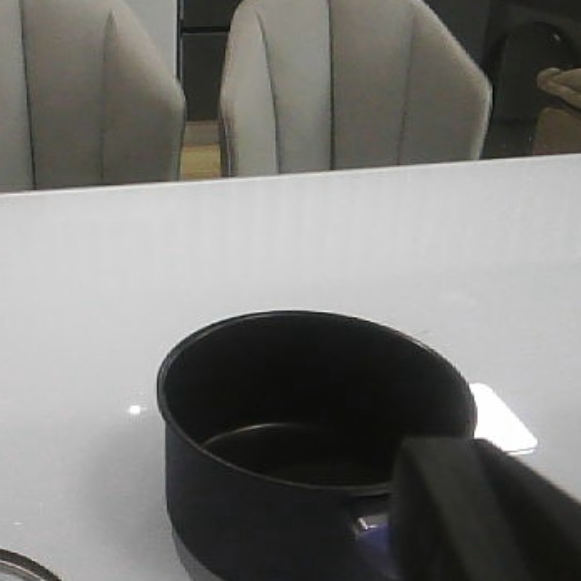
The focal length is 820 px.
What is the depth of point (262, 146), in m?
1.40
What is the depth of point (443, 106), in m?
1.41
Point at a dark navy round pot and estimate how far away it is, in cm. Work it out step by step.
Position in the image: (291, 408)
Opposite edges: (222, 576), (359, 320)
Span in the image = √((359 − 222)² + (576 − 320)²) = 290 px
Actual span ≈ 17.4 cm
Distance from the camera = focal length × actual span ÷ span in the image = 820 × 17.4 ÷ 290 = 49.2 cm
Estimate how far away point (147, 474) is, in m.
0.51
